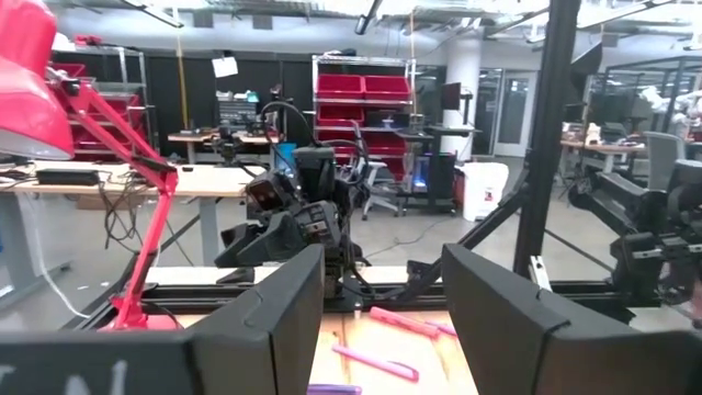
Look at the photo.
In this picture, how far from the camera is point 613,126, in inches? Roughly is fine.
173 inches
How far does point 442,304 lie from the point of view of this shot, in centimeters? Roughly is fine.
65 centimeters
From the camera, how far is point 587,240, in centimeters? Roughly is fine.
324 centimeters
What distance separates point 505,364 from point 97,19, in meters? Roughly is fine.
5.70 meters
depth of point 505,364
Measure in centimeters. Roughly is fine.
7 centimeters
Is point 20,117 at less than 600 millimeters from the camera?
yes
